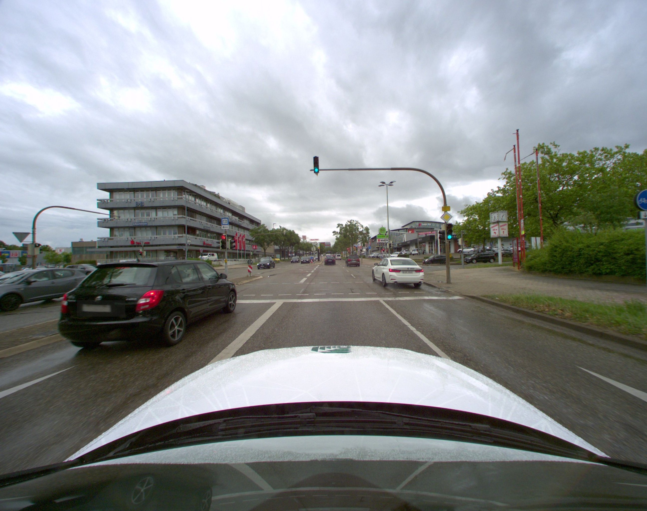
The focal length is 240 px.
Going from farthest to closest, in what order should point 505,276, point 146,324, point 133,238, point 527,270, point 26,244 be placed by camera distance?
point 133,238, point 26,244, point 527,270, point 505,276, point 146,324

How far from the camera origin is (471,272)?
623 inches

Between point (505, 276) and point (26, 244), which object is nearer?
point (505, 276)

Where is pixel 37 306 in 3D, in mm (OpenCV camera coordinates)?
(-10910, 1949, 9082)

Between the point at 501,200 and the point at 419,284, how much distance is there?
817 inches

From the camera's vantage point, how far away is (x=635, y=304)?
17.3 ft

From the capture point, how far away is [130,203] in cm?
4912

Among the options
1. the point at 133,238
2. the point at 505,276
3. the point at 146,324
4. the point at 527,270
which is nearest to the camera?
the point at 146,324

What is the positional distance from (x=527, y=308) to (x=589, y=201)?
1983 cm

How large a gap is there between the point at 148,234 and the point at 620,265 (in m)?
64.2

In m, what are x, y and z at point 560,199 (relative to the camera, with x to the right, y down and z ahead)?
(22.21, -5.17, 23.13)

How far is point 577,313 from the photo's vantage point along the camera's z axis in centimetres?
535

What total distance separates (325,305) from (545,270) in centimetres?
1317

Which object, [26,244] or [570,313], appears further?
[26,244]

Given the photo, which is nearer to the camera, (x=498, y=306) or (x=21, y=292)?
(x=498, y=306)

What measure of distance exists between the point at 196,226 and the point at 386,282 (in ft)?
175

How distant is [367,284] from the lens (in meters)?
12.7

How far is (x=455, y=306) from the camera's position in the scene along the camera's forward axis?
7.06 meters

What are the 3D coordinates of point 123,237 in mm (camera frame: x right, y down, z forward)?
(-41351, -3315, 48965)

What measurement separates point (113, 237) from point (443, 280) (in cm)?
6168

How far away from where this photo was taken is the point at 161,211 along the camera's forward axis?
50.3 m

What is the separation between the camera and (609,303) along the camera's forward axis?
5.43m

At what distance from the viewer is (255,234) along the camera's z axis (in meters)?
57.9
